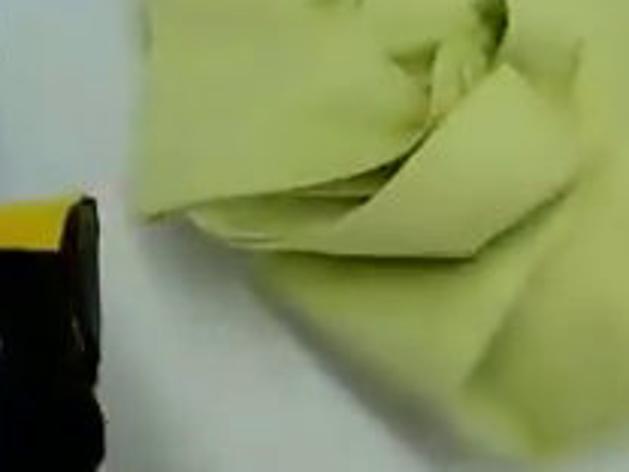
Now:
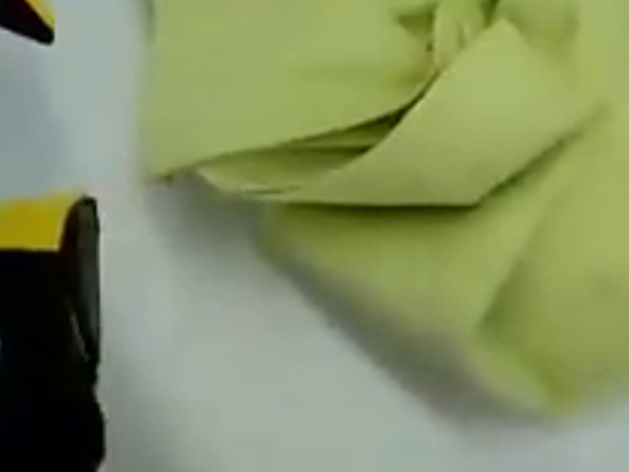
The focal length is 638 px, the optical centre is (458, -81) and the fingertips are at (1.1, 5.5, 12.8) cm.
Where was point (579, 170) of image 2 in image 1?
[576, 221]
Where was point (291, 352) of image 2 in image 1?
[284, 397]
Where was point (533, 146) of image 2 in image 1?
[531, 197]
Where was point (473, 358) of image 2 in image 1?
[461, 412]
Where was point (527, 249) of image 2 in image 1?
[521, 301]
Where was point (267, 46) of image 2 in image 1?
[264, 86]
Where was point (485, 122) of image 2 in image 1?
[483, 171]
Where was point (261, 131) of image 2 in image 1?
[256, 177]
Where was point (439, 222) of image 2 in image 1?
[434, 273]
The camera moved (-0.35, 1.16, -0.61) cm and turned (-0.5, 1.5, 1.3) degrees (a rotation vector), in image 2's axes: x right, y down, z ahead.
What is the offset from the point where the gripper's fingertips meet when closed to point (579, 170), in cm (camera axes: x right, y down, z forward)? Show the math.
Same point in image 1: (576, 221)
Lens distortion: too large to triangulate
Estimated depth ~ 18.3 cm
Right of the camera ~ 3.7 cm
Down from the camera ~ 7.7 cm
From the fingertips = (right, down, depth) - fingertips = (3.7, 7.7, 18.3) - (1.1, 5.5, 12.8) = (2.6, 2.2, 5.5) cm
Between the fingers? no
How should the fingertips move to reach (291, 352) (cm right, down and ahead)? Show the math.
Same point in image 1: (284, 397)
Lens distortion: too large to triangulate
Estimated depth ~ 14.5 cm
Right of the camera ~ -4.7 cm
Down from the camera ~ 12.2 cm
From the fingertips = (right, down, depth) - fingertips = (-4.7, 12.2, 14.5) - (1.1, 5.5, 12.8) = (-5.8, 6.7, 1.7) cm
Between the fingers? no
